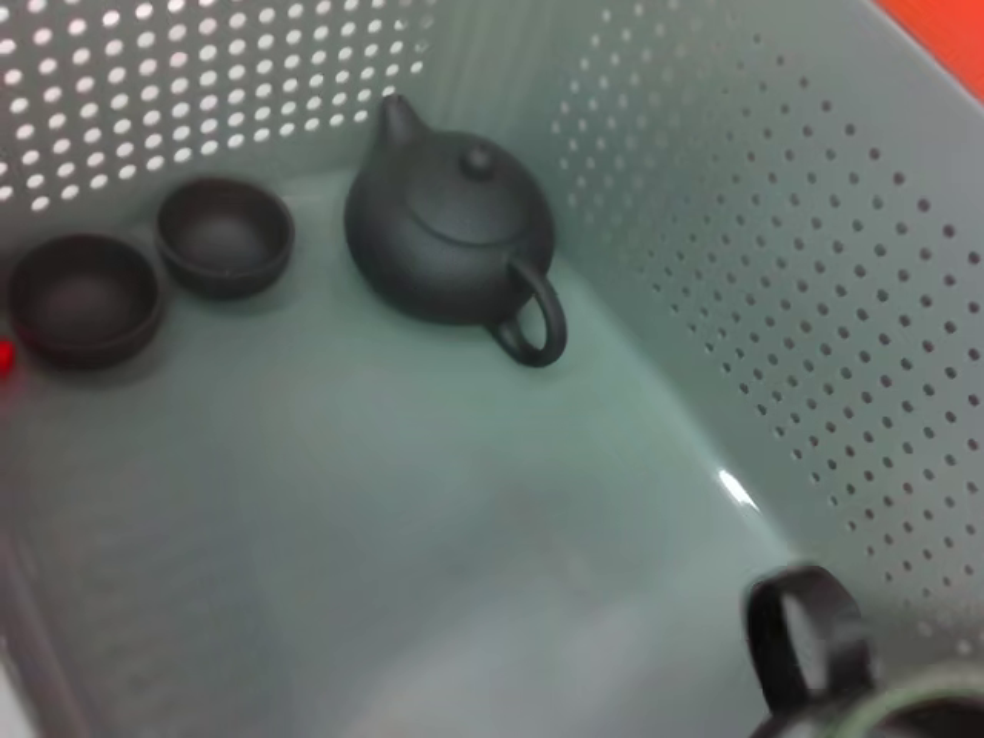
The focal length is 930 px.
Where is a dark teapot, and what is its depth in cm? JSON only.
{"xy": [449, 232], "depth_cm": 33.0}
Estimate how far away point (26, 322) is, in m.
0.303
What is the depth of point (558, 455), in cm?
34.7
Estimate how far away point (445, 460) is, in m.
0.333
